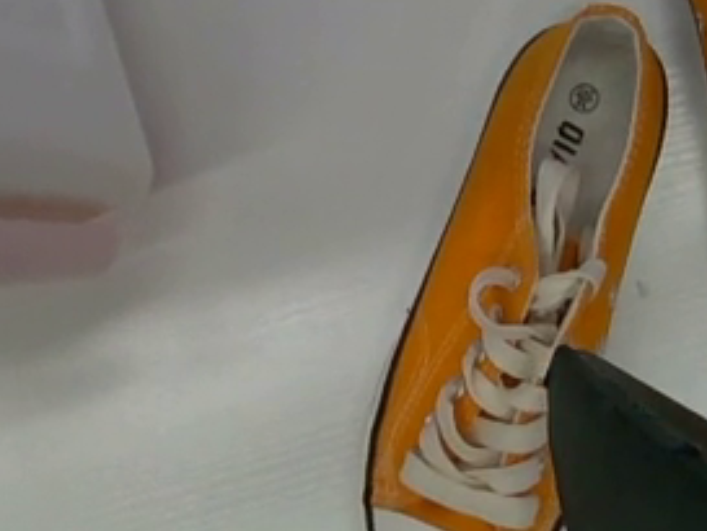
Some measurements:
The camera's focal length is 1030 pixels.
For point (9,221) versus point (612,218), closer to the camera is point (9,221).
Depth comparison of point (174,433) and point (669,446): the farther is point (174,433).
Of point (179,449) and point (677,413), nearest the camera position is point (677,413).
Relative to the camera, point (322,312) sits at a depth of 44.6 centimeters.
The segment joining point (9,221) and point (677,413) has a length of 22.3 centimeters.
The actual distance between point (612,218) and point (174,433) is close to 21.6 centimeters.
